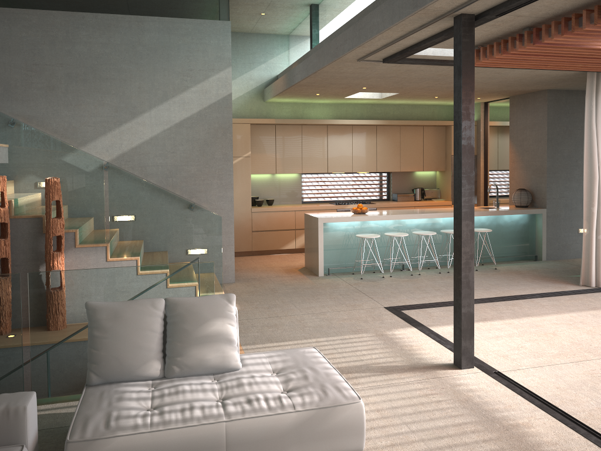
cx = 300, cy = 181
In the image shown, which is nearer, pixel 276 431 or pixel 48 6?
pixel 276 431

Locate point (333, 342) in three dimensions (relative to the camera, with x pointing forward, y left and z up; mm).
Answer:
(5028, -321, -1557)

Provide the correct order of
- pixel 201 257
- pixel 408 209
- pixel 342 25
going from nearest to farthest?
pixel 201 257
pixel 342 25
pixel 408 209

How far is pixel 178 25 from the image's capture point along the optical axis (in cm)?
727

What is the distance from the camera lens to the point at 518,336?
17.1 feet

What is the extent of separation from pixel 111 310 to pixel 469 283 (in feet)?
9.22

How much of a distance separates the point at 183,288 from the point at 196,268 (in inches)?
7.3

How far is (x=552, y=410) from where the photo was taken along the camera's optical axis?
11.9 feet

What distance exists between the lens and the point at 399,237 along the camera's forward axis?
8.11m

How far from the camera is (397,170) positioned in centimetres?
1069

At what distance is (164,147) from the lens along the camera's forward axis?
728 cm

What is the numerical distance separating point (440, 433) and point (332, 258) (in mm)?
4858

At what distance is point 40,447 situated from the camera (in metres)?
3.22

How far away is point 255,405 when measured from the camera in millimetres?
2866

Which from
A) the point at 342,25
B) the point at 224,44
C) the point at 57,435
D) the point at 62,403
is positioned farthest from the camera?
the point at 224,44

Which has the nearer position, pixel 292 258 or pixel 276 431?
pixel 276 431

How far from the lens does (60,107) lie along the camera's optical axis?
6.91 metres

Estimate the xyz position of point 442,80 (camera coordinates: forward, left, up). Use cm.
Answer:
(774, -211, 152)

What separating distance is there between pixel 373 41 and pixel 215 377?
3.49 metres

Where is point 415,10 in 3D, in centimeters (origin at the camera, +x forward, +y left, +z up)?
(416, -92, 137)

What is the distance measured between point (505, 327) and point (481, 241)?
128 inches

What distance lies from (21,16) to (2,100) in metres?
1.12
